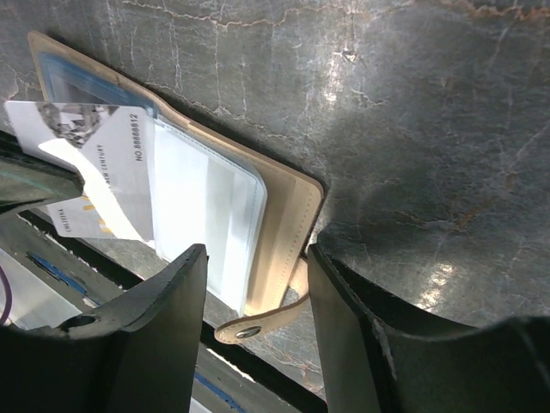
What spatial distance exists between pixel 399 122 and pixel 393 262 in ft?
0.173

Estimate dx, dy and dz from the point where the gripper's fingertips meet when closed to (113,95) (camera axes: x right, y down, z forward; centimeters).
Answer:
(-6.6, -6.8, 1.6)

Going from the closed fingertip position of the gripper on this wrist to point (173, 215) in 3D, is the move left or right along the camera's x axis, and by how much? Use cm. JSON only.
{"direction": "left", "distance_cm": 4.4}

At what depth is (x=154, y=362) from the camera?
7.3 centimetres

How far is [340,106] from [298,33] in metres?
0.024

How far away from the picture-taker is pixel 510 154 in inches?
3.72

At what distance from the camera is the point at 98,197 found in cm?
18.1

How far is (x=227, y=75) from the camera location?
0.128 metres

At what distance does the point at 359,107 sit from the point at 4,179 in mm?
150

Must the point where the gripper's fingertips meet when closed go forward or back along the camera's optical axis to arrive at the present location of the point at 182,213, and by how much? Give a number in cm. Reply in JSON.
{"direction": "forward", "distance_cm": 2.7}

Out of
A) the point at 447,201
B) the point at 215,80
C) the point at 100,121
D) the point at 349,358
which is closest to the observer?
the point at 349,358

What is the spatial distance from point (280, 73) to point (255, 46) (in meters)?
0.011

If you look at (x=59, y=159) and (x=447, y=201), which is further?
(x=59, y=159)

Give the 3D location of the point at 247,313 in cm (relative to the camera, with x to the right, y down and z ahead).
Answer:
(-1.4, 5.6, 19.5)

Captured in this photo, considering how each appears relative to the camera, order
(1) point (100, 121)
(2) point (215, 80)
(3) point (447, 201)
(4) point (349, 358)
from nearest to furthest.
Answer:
1. (4) point (349, 358)
2. (3) point (447, 201)
3. (2) point (215, 80)
4. (1) point (100, 121)

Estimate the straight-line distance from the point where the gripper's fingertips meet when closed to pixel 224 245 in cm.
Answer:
2.8

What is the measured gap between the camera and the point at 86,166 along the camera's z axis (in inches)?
6.59

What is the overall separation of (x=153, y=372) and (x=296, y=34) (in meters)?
0.094

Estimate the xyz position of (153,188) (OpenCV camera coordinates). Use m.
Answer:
(-0.059, -0.009, 0.178)

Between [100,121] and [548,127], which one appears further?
[100,121]

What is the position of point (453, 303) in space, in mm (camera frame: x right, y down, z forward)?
(61, 33, 129)

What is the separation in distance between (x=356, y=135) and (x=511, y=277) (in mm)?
63

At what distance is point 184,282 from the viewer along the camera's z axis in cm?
10.0

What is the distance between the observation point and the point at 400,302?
8.8 centimetres

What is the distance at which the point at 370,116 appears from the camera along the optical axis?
4.27 inches

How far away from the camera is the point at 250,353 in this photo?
0.811ft
